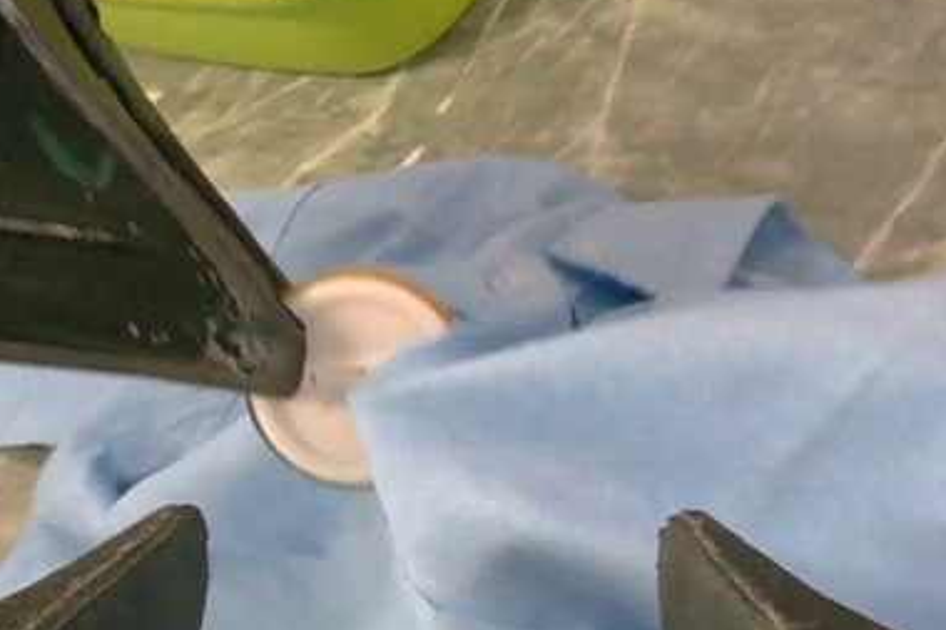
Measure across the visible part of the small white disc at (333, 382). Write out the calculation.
Actual size ≈ 4.0 cm
Edge pixels: (292, 464), (388, 275)
Size in pixels = √((388 − 292)² + (464 − 275)²) = 212 px
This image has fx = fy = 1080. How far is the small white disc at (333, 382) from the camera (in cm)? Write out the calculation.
Depth = focal length × actual size ÷ size in pixels = 1080 × 4.0 ÷ 212 = 20.4 cm
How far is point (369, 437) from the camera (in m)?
0.20
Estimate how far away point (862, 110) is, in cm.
40.3
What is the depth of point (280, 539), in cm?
39.4
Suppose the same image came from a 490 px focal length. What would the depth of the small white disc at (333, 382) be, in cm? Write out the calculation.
Depth = focal length × actual size ÷ size in pixels = 490 × 4.0 ÷ 212 = 9.2 cm
